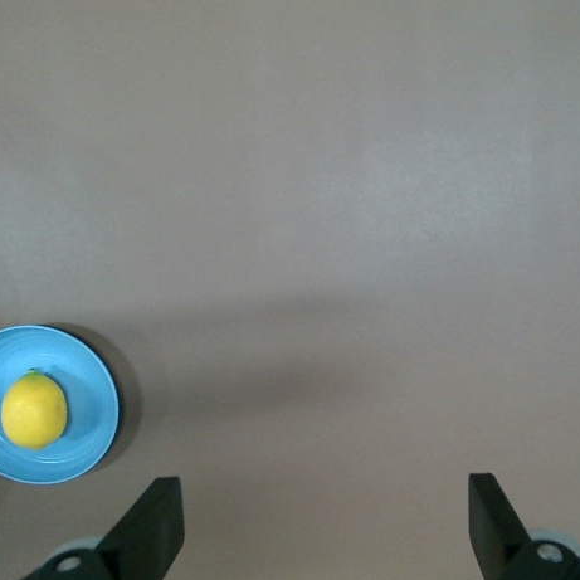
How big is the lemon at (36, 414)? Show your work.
Real span ≈ 7.9 cm
Endpoints: (9, 387), (59, 437)
Apparent span = √((59 − 9)² + (437 − 387)²) = 71 px
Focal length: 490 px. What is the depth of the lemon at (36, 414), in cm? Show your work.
Depth = focal length × real span / apparent span = 490 × 7.9 / 71 = 54.5 cm
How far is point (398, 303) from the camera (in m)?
0.591
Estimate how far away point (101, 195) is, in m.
0.574
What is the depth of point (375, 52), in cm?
55.5
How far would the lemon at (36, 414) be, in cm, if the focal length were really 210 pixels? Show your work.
Depth = focal length × real span / apparent span = 210 × 7.9 / 71 = 23.4 cm
